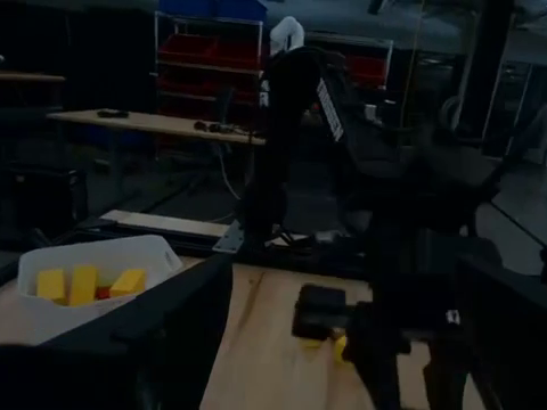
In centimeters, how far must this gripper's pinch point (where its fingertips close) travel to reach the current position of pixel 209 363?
4.5

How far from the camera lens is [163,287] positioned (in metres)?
0.084

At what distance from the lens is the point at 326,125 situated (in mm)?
443

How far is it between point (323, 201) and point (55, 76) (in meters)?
2.838

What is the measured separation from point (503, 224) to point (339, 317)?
4009 millimetres

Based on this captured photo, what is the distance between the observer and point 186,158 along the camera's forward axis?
401.1cm

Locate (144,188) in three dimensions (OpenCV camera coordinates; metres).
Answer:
(-1.243, -0.160, 3.723)

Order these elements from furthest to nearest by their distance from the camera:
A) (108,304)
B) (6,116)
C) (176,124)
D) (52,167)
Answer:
(6,116) > (176,124) > (52,167) > (108,304)

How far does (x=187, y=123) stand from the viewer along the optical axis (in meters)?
3.214

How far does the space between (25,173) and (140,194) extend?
47.57 inches

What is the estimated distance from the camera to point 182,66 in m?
4.110

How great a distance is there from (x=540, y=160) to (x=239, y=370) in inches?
232.44

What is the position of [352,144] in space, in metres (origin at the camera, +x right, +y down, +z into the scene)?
(0.084, -0.064, 0.385)

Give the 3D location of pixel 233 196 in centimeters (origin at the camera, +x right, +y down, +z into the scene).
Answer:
(-38.7, -8.3, 368.7)

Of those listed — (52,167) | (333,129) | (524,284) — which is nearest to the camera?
(524,284)

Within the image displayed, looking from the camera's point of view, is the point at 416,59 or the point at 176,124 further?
the point at 416,59

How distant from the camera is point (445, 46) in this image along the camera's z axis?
4.258 m

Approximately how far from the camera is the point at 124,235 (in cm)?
80.9

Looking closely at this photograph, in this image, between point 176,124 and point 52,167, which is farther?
point 176,124

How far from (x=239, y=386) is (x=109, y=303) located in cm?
20.7

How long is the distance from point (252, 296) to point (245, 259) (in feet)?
0.398

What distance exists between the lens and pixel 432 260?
0.798ft

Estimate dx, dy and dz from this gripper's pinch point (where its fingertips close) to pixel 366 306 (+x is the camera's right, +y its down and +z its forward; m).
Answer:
(0.048, 0.056, 0.161)

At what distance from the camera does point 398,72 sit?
4370 millimetres

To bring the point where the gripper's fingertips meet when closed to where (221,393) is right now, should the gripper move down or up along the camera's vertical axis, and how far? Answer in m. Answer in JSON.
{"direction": "down", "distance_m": 0.203}

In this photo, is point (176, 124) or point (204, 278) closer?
point (204, 278)

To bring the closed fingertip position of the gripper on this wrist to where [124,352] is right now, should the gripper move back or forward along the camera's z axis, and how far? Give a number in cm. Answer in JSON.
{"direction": "back", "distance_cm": 4.9}
